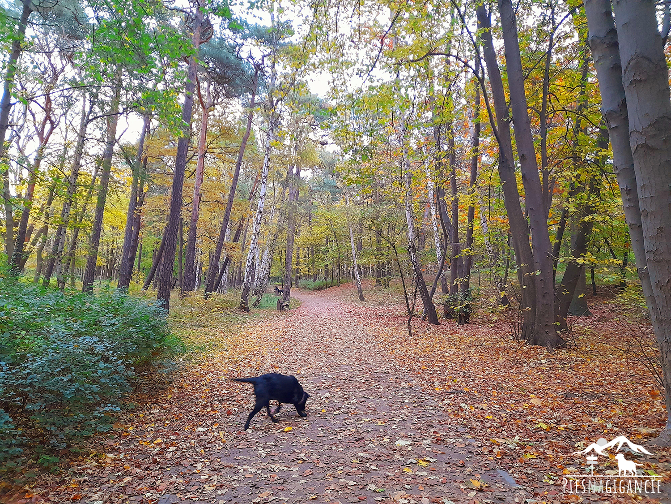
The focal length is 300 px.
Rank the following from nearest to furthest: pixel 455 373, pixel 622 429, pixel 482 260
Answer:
pixel 622 429, pixel 455 373, pixel 482 260

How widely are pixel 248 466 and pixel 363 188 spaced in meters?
6.75

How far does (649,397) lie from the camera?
155 inches

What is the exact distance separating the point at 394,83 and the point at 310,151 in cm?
1174

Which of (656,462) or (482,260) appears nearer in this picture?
(656,462)

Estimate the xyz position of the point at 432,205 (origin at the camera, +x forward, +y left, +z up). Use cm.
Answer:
(1467, -470, 226)

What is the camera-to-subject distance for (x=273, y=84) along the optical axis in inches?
568

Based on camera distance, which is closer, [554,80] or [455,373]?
[455,373]

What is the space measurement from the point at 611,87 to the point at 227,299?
49.1 ft

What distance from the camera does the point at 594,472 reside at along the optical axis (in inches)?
106

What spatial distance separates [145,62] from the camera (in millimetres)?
6227

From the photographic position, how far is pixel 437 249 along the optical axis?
559 inches

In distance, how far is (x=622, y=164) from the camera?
3053 mm

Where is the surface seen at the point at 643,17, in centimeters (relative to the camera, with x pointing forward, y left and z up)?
(268, -273, 208)

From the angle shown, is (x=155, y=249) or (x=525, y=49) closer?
(x=525, y=49)

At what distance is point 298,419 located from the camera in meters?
4.34

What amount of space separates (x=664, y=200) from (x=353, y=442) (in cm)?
391

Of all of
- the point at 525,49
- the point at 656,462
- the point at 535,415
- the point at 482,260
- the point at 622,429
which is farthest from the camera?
the point at 482,260

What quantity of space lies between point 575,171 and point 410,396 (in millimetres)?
7108

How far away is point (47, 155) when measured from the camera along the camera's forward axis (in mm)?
9695

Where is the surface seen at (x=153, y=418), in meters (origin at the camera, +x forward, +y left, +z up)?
(4.24, 2.55, -2.33)

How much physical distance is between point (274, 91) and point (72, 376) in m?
5.76

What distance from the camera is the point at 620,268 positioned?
6.34 m
